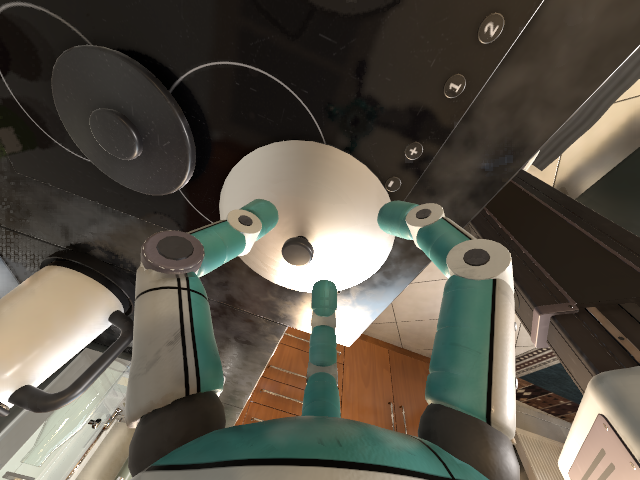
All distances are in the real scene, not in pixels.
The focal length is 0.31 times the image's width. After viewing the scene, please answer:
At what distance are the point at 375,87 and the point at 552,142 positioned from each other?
1253mm

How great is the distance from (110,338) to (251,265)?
0.61 metres

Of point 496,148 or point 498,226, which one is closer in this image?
point 496,148

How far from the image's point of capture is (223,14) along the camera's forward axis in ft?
0.64

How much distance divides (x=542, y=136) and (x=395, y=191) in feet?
0.47

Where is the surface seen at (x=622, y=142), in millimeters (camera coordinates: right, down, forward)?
(1266, -408, 942)

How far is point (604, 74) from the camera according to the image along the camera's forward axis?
18.7cm

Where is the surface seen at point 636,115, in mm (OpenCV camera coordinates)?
(1246, -490, 886)

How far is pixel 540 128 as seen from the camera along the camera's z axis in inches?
8.44

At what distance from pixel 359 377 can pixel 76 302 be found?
169.7 centimetres

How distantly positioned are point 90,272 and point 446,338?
0.59m

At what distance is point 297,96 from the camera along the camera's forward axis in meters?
0.22

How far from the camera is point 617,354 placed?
0.30 meters

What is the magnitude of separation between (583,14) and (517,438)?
307.4 cm

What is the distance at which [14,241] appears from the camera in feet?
1.44

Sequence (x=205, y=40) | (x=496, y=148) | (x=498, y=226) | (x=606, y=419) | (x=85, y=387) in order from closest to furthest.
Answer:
(x=606, y=419)
(x=205, y=40)
(x=496, y=148)
(x=85, y=387)
(x=498, y=226)

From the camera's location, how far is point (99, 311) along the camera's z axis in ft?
1.36

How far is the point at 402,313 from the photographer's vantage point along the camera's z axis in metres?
1.77

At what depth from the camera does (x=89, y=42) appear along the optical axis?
0.22 m

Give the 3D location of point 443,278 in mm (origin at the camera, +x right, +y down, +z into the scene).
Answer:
(826, 258, 1507)

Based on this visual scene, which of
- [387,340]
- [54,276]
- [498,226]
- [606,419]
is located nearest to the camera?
[606,419]

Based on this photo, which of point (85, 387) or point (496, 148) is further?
point (85, 387)

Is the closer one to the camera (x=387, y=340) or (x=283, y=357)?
(x=283, y=357)
